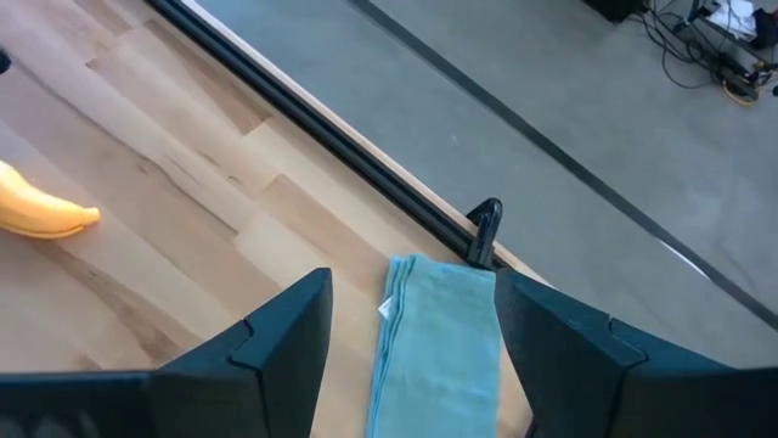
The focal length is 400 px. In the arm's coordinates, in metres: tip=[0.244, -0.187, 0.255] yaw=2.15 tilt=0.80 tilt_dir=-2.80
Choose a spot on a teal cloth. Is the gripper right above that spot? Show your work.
Teal cloth: at (435, 375)
Going straight down, the gripper lands at: (328, 358)
Error right in the picture ≈ 0.098 m
Error up in the picture ≈ -0.013 m
Picture right, in the arm's axes = (cos(yaw), sin(yaw)) = (cos(2.15), sin(2.15)) = (-0.547, 0.837)
Picture up, in the arm's axes = (-sin(yaw), cos(yaw)) = (-0.837, -0.547)
Move = error right × picture right + error up × picture up = 0.098 × (-0.547, 0.837) + (-0.013) × (-0.837, -0.547) = (-0.043, 0.089) m
Target = tip + move = (0.244, -0.187) + (-0.043, 0.089) = (0.201, -0.098) m
Length of the move = √((-0.043)² + 0.089²) = 0.099 m
Lined up (within 0.02 m)? 0.099 ≥ 0.02, so no
